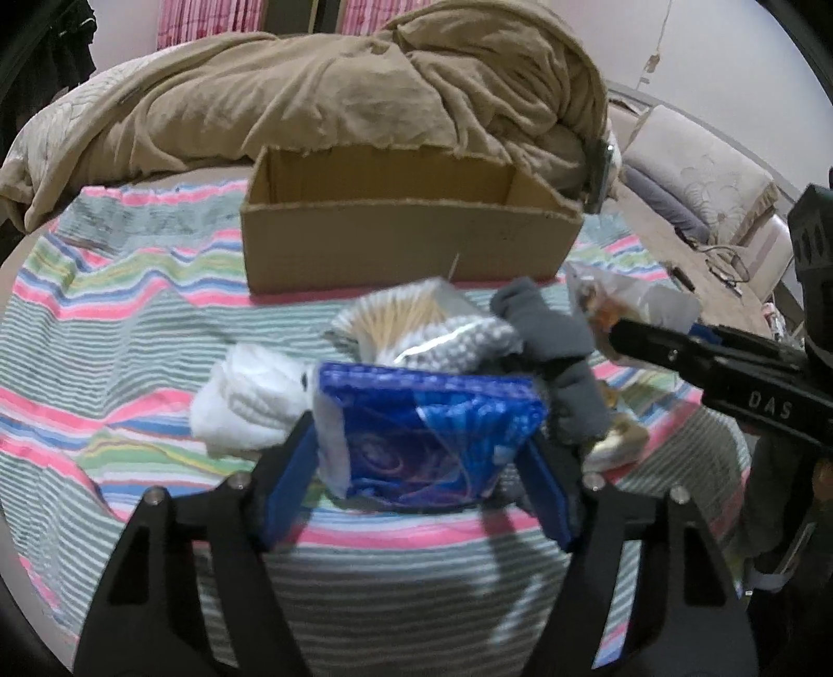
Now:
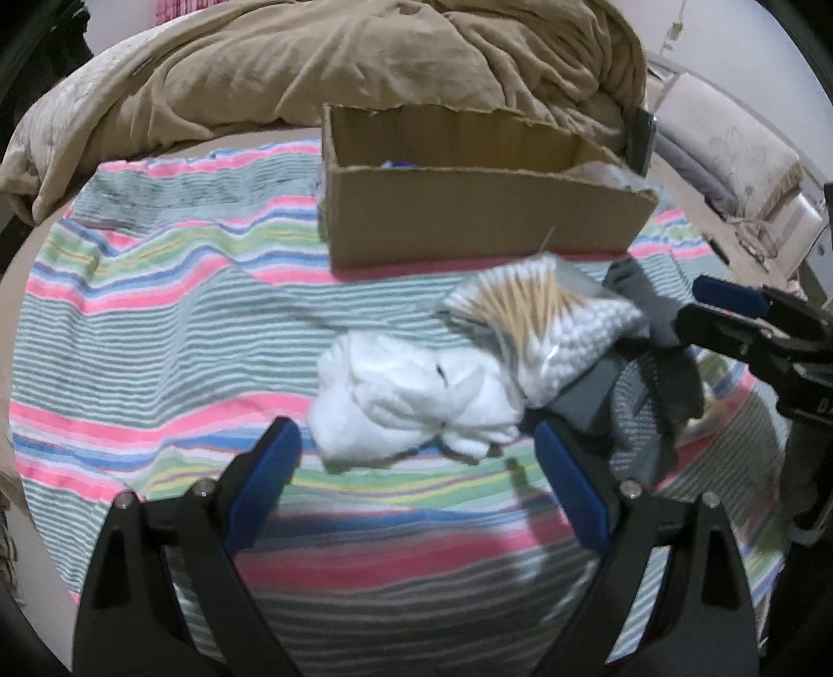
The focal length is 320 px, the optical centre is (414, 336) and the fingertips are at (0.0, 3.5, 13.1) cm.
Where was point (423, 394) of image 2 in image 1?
[276, 394]
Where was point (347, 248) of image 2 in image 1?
[261, 276]
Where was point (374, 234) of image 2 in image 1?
[280, 264]
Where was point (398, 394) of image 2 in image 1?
[254, 391]
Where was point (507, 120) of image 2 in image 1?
[435, 154]
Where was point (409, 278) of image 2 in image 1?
[314, 303]
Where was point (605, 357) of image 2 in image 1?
[474, 373]
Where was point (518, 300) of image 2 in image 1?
[388, 319]
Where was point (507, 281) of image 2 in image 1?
[384, 303]
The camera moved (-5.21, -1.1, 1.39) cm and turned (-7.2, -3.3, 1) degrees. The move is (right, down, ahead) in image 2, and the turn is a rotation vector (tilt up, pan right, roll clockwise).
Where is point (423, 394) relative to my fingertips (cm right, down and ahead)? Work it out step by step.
In image 1: (276, 394)
Lens distortion: too large to triangulate
Estimated depth ≈ 11.4 cm
Right of the camera = (x - centre x) * depth / focal length = (423 - 414) * 11.4 / 320 = 0.3 cm
Down from the camera = (y - centre y) * depth / focal length = (394 - 336) * 11.4 / 320 = 2.1 cm
Offset = (right, down, depth) - fingertips = (0.3, 2.1, 11.4) - (0.0, 3.5, 13.1) = (0.3, -1.4, -1.7) cm
Between the fingers? maybe
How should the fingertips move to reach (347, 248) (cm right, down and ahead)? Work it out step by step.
In image 1: (261, 276)
Lens distortion: too large to triangulate
Estimated depth ≈ 16.9 cm
Right of the camera ≈ -3.7 cm
Down from the camera ≈ -4.9 cm
Offset = (right, down, depth) - fingertips = (-3.7, -4.9, 16.9) - (0.0, 3.5, 13.1) = (-3.7, -8.4, 3.8) cm
Between the fingers? no
